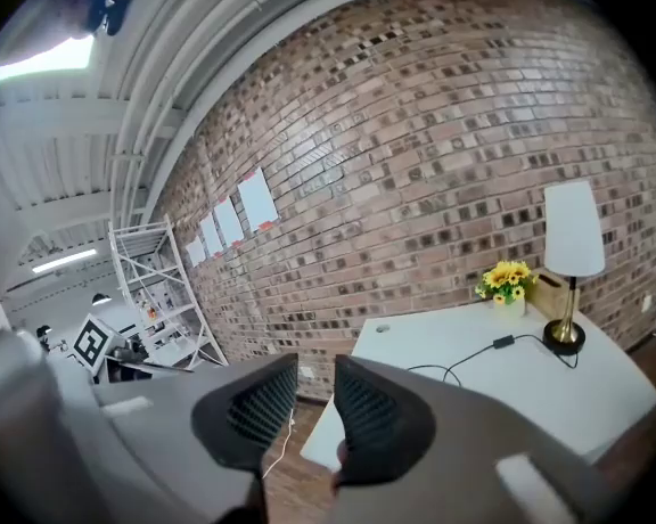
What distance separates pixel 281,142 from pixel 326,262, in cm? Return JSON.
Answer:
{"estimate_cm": 62.9}
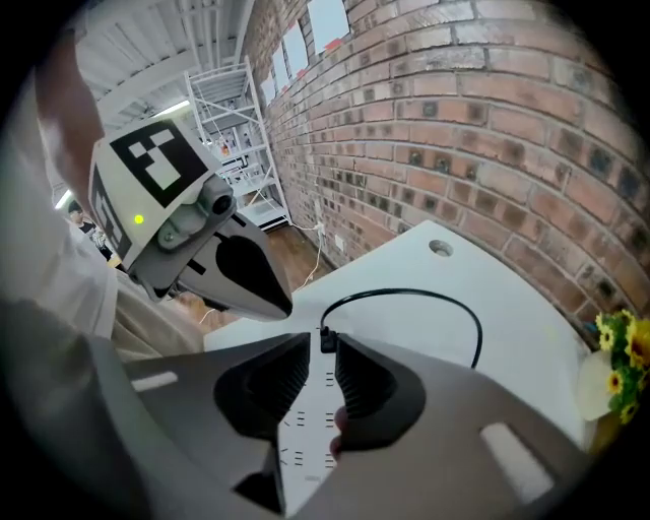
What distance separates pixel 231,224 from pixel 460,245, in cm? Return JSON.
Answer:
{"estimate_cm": 44.6}
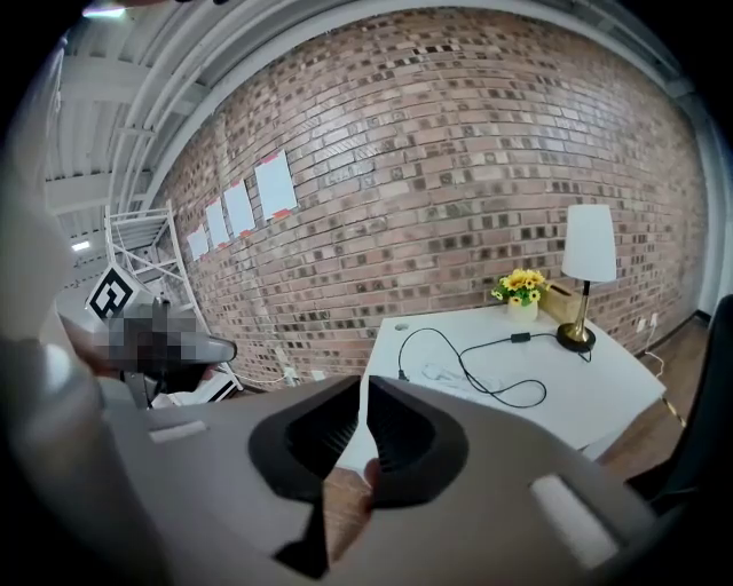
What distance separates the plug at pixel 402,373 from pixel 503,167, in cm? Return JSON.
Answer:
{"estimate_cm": 81.7}
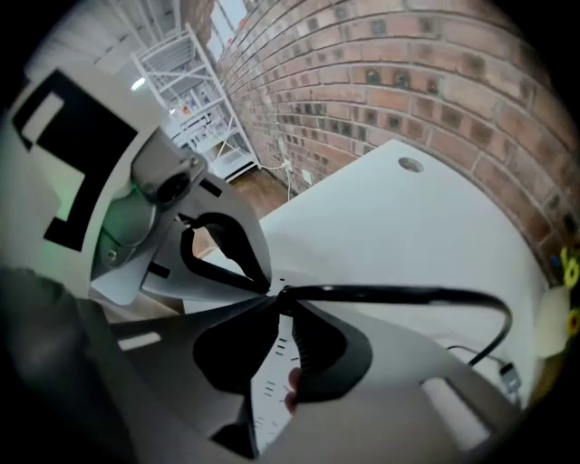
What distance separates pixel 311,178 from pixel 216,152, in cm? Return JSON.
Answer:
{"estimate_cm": 212.0}
